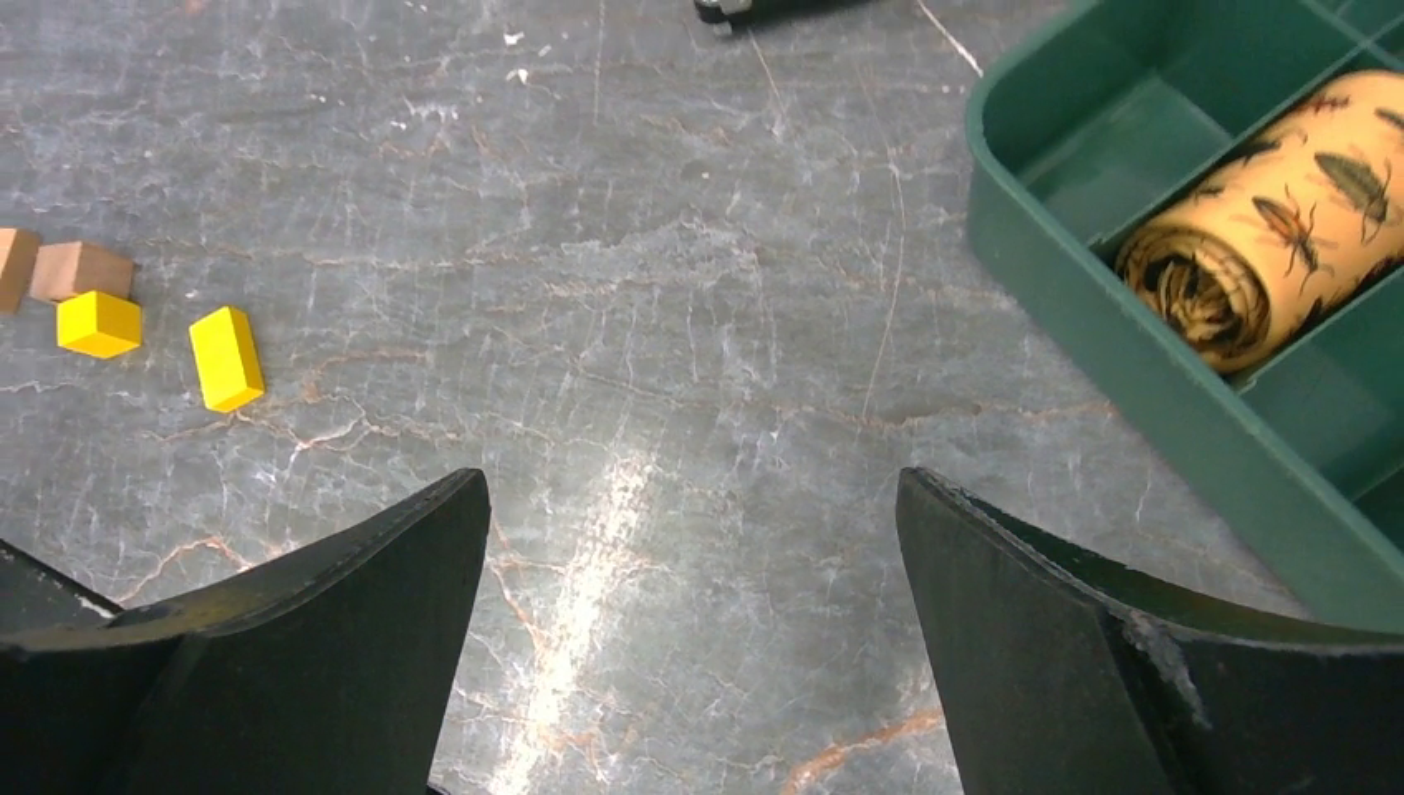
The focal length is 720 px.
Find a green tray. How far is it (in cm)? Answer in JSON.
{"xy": [1108, 111], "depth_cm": 29.7}
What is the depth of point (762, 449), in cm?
30.4
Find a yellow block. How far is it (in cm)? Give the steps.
Location: (221, 335)
Opposite edges: (214, 311), (238, 408)
Apparent size = √((238 − 214)² + (408 − 311)²) = 100 px
Physical size ≈ 5.4 cm
Distance = focal length × physical size / apparent size = 720 × 5.4 / 100 = 38.9 cm
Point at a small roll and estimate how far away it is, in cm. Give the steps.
Location: (1278, 239)
Opposite edges: (1240, 146), (1349, 299)
Apparent size = √((1349 − 1240)² + (299 − 146)²) = 188 px
Physical size ≈ 5.6 cm
Distance = focal length × physical size / apparent size = 720 × 5.6 / 188 = 21.4 cm
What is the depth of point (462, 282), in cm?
35.7
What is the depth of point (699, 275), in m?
0.328
